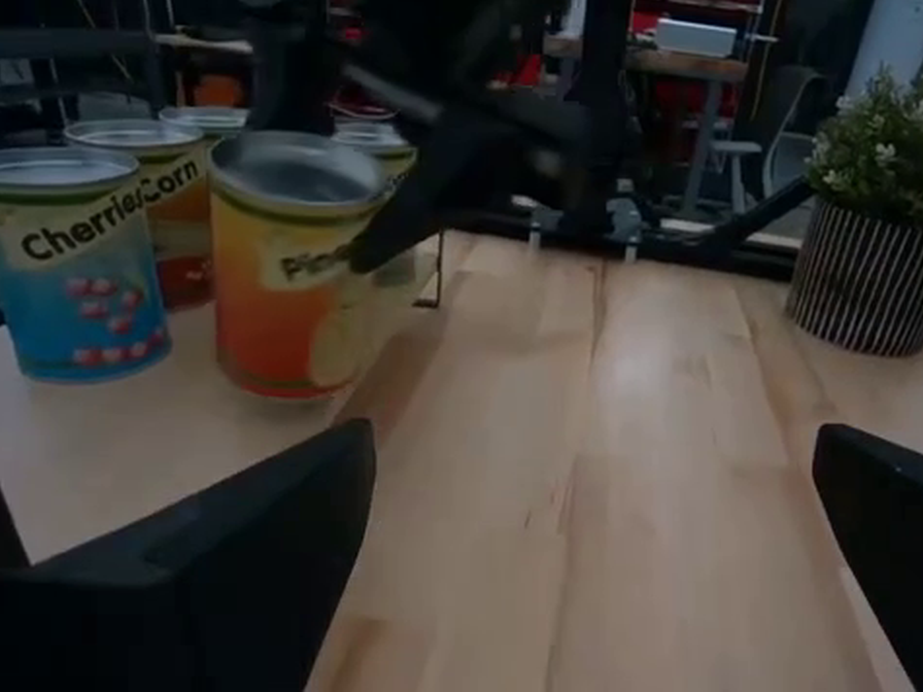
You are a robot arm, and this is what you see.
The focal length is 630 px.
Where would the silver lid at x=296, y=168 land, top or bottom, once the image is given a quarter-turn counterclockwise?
bottom
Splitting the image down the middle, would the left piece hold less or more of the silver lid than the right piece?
more
